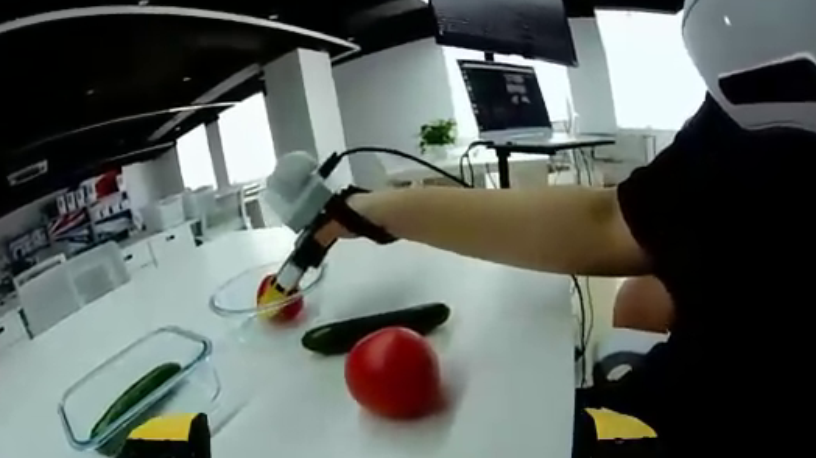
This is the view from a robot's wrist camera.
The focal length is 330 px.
the tomato at 390,368 width across - 7.0 centimetres
far object the tomato at 390,368 vs the dark green cucumber at 335,337 - The dark green cucumber
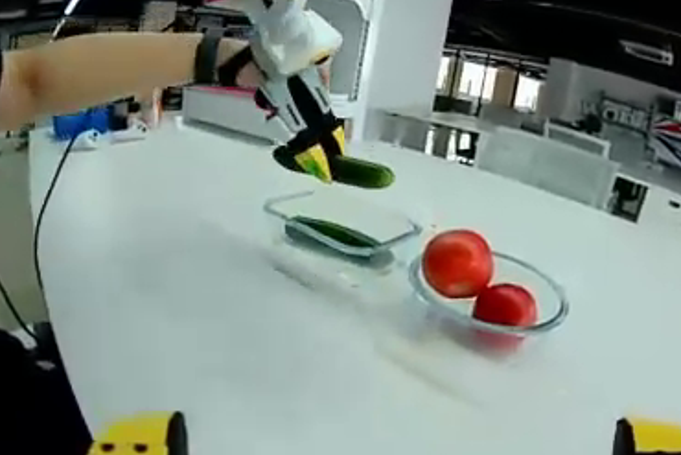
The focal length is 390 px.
the red tomato at 457,256 width across - 7.3 centimetres
